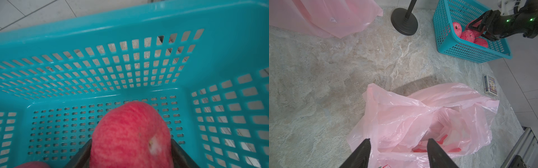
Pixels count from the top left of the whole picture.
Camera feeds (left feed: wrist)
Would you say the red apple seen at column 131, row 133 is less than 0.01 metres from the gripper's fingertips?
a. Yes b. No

b

